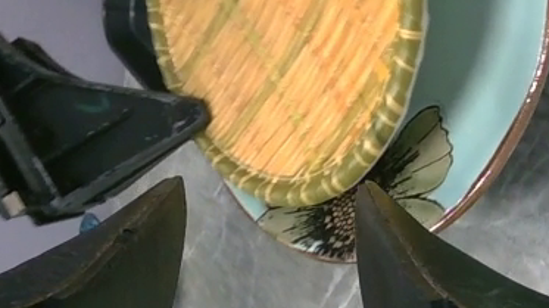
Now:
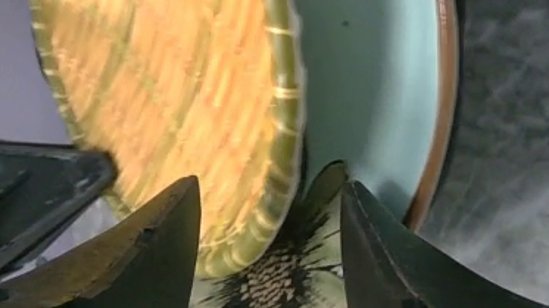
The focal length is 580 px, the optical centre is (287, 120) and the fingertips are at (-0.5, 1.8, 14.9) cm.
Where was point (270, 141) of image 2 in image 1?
[383, 79]
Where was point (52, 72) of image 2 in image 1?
[156, 26]
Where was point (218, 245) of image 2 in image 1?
[313, 176]
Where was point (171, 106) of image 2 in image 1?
[275, 58]
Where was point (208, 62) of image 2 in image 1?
[322, 18]
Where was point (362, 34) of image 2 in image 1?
out of view
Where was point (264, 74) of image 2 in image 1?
[383, 23]
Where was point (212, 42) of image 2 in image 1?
out of view
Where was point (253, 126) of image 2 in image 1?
[364, 69]
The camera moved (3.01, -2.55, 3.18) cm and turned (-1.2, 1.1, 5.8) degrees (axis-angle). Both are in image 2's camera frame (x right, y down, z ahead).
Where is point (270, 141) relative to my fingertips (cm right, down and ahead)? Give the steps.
Same point in image 1: (383, 79)
Lens distortion: small
With the camera's turn undone = (383, 79) rotated by (1.2, -1.1, -5.8) degrees = (367, 58)
Parallax in x = 367 - 270 = 97 px
Pixels from centre = 367 - 287 = 80 px
Depth = (focal length · move right - pixels from centre · move ahead) / parallax = (580 · 3.01 - 80 · 3.18) / 97 = (1745.8 - 254.4) / 97 = 1491.4 / 97 = 15.4 cm
Right of the camera = (x - centre x) · depth / focal length = (270 - 287) · 15.4 / 580 = -0.5 cm
Down from the camera = (y - centre y) · depth / focal length = (141 - 120) · 15.4 / 580 = 0.6 cm
Offset = (right, down, depth) - fingertips = (-0.5, 0.6, 15.4) - (-0.5, 1.8, 14.9) = (0.0, -1.2, 0.5) cm
Between the fingers? maybe
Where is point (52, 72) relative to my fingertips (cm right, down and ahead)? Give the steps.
Same point in image 1: (156, 26)
Lens distortion: small
With the camera's turn undone = (156, 26) rotated by (1.2, -1.1, -5.8) degrees = (134, 27)
Parallax in x = 134 - 52 = 82 px
Pixels from centre = 134 - 287 = -153 px
Depth = (focal length · move right - pixels from centre · move ahead) / parallax = (580 · 3.01 - (-153) · 3.18) / 82 = (1745.8 - (-486.54)) / 82 = 2232.34 / 82 = 27.2 cm
Right of the camera = (x - centre x) · depth / focal length = (52 - 287) · 27.2 / 580 = -11.0 cm
Down from the camera = (y - centre y) · depth / focal length = (72 - 120) · 27.2 / 580 = -2.3 cm
Offset = (right, down, depth) - fingertips = (-11.0, -2.3, 27.2) - (-0.5, 1.8, 14.9) = (-10.5, -4.1, 12.3) cm
Between the fingers? no
